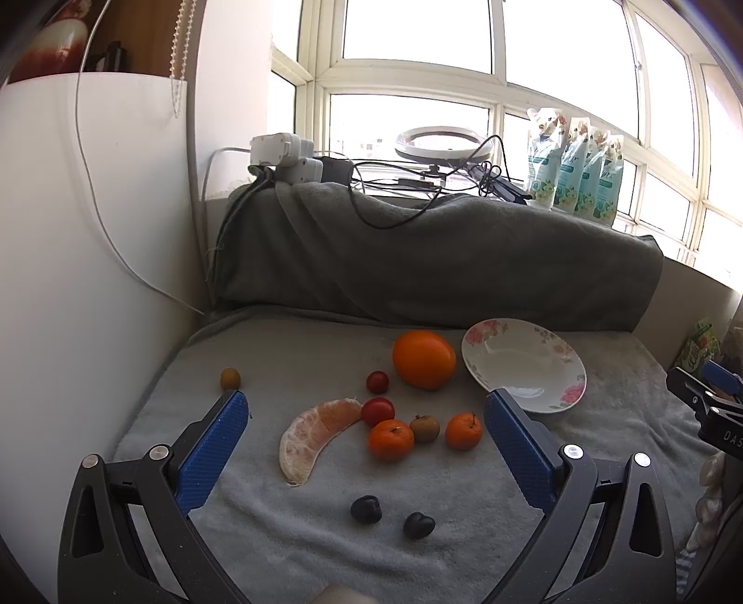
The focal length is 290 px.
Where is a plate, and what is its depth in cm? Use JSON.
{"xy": [511, 358], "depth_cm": 35.3}
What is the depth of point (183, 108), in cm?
27.0
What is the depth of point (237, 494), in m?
0.188
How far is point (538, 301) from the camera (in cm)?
39.9
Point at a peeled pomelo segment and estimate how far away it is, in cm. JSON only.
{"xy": [312, 434], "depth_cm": 24.7}
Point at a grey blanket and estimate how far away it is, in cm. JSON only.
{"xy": [288, 534], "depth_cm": 16.4}
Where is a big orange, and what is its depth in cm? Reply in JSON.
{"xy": [423, 358], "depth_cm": 29.7}
